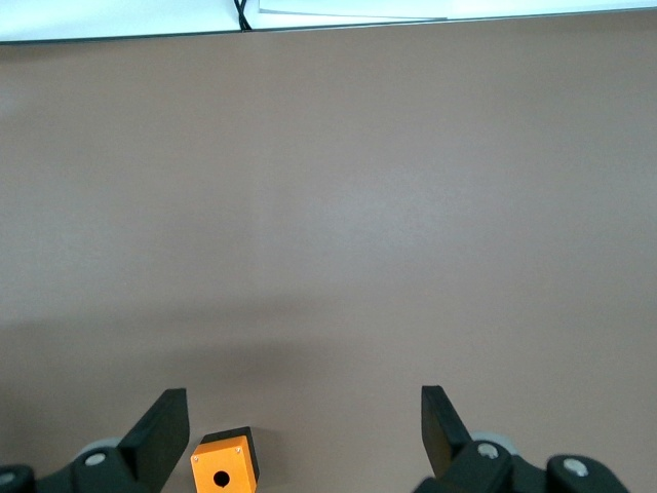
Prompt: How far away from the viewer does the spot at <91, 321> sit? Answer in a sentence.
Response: The estimated depth of the spot at <91, 321> from the camera is 59.5 centimeters.

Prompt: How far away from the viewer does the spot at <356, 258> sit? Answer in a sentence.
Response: The estimated depth of the spot at <356, 258> from the camera is 60.2 centimeters.

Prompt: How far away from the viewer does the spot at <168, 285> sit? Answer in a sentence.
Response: The estimated depth of the spot at <168, 285> from the camera is 59.7 centimeters.

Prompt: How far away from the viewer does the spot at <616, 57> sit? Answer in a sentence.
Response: The estimated depth of the spot at <616, 57> from the camera is 60.8 centimeters.

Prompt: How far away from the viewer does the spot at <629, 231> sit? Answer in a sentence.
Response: The estimated depth of the spot at <629, 231> from the camera is 60.8 centimeters.

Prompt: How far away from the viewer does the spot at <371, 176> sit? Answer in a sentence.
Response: The estimated depth of the spot at <371, 176> from the camera is 60.3 centimeters.

